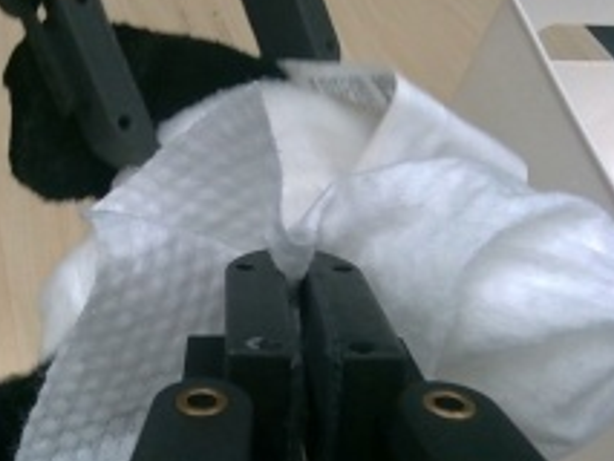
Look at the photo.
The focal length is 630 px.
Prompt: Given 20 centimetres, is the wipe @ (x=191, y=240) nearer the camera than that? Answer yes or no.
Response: yes

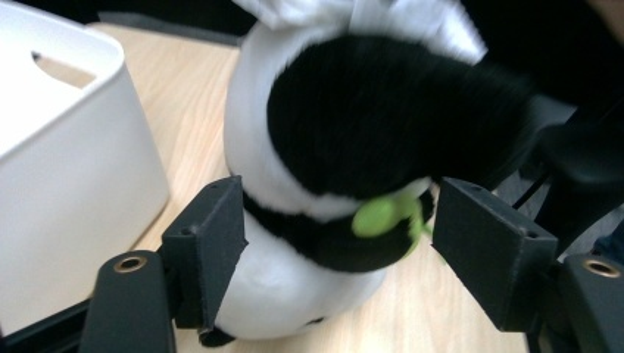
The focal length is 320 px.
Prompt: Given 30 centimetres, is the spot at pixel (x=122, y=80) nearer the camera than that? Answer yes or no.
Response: yes

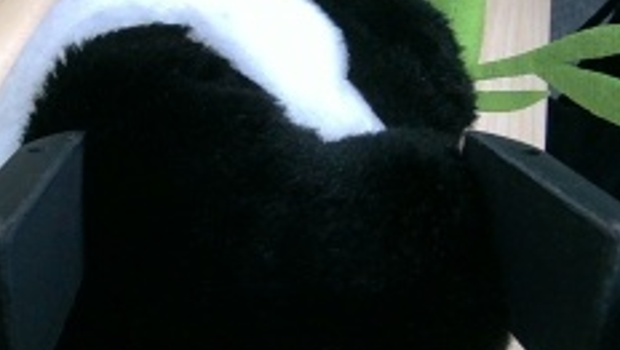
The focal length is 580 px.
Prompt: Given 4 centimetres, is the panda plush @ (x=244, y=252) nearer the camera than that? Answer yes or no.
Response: no

